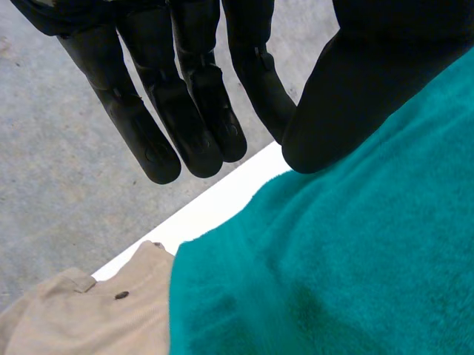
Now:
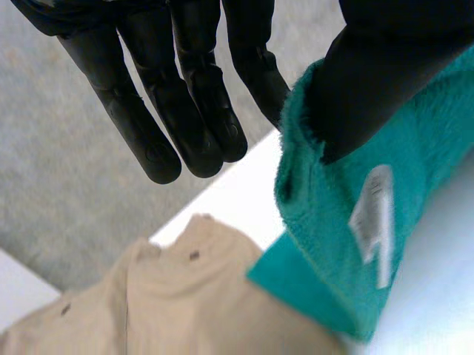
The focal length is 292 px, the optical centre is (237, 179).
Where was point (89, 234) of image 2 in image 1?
[22, 259]
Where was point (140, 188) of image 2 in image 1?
[93, 207]
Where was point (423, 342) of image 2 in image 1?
out of view
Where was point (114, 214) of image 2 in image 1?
[57, 236]
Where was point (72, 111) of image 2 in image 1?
[18, 111]
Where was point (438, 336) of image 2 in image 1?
out of view
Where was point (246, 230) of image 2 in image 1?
hidden
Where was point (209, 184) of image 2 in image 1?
[178, 209]
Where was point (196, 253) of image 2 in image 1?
[127, 291]
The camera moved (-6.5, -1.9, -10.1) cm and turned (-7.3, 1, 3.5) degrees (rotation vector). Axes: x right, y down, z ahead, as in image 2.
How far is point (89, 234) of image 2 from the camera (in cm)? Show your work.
In image 1: (22, 259)
Lens distortion: small
Without the rotation = (22, 259) rotated by (7.3, -1, -3.5) degrees = (25, 234)
Parallax in x = 25 − 89 = -64 px
Pixels from centre = 25 − 237 = -212 px
Depth = (focal length × move right − pixels from centre × move ahead) ÷ parallax = (292 × (-6.5) − (-212) × (-10.1)) ÷ (-64) = (-1898 − 2141.2) ÷ (-64) = -4039.2 ÷ (-64) = 63.1 cm
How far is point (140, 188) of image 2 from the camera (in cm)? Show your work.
In image 1: (93, 207)
Lens distortion: small
Without the rotation = (93, 207) rotated by (7.3, -1, -3.5) degrees = (88, 179)
Parallax in x = 88 − 140 = -52 px
Pixels from centre = 88 − 237 = -149 px
Depth = (focal length × move right − pixels from centre × move ahead) ÷ parallax = (292 × (-6.5) − (-149) × (-10.1)) ÷ (-52) = (-1898 − 1504.9) ÷ (-52) = -3402.9 ÷ (-52) = 65.4 cm
